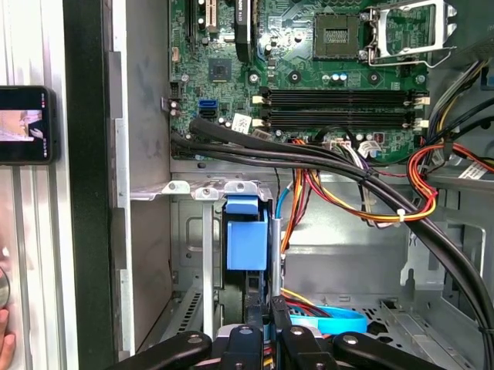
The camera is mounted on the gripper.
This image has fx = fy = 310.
If the phone is dragged toward the small square chip at <220, 67>, which side of the phone trails, right or left?

Left.

Printed on a clear overhead transparency and flipped over, which side of the small square chip at <220, 67> would the phone show up on, right or left?

Right.

